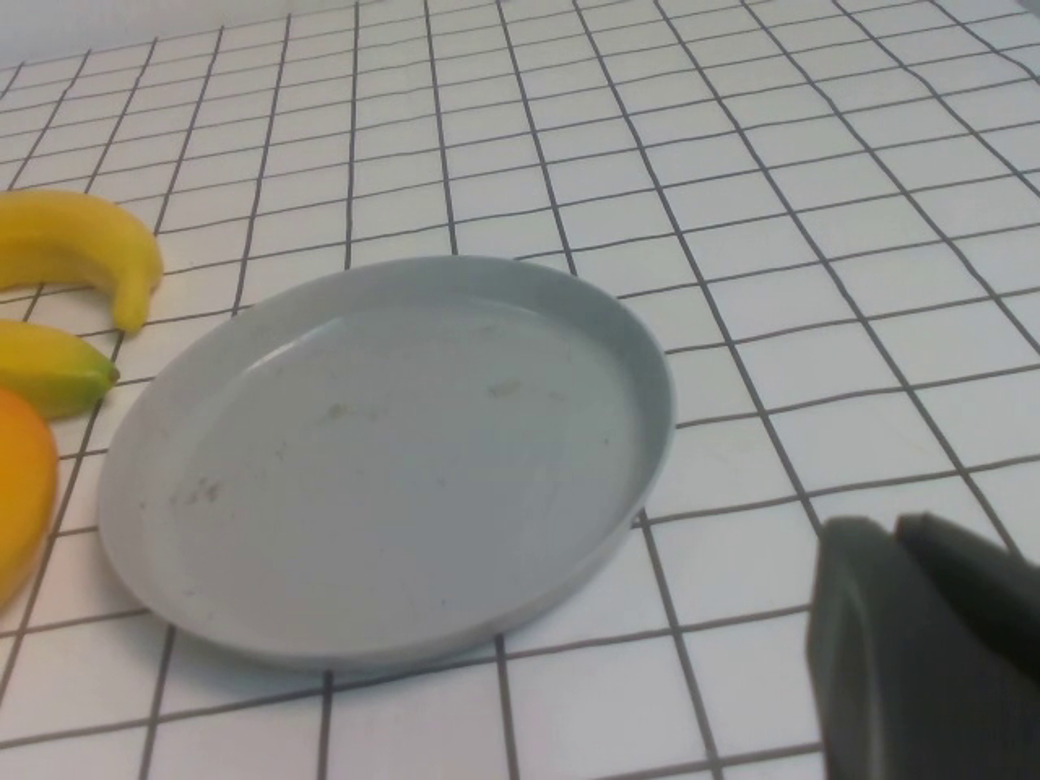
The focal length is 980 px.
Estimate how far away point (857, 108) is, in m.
0.480
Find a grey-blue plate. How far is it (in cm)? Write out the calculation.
Position in the image: (392, 457)
Endpoints: (116, 574), (663, 355)
Size in the image = sqrt((663 - 116)**2 + (574 - 355)**2) = 589 px
True size ~ 18.8 cm
Depth = focal length * true size / size in the image = 980 * 18.8 / 589 = 31.3 cm
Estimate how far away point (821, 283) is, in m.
0.380
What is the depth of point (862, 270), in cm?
38.3
